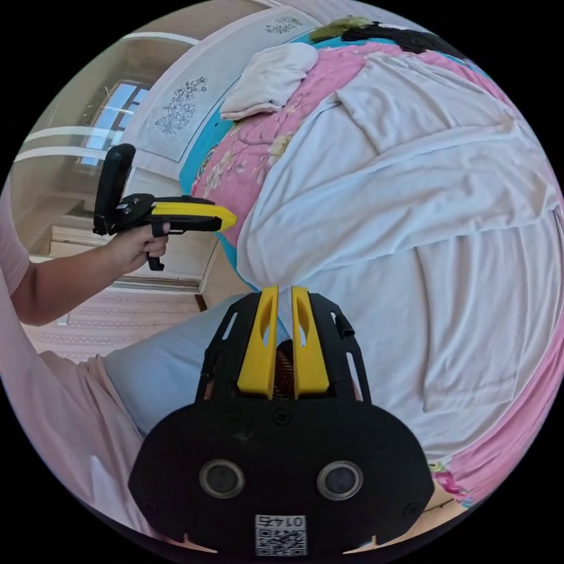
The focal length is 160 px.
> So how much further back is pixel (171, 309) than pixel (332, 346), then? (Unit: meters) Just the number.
1.197
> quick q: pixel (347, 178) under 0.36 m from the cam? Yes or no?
Yes
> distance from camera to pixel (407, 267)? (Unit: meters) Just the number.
0.125
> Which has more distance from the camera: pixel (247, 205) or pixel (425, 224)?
pixel (247, 205)
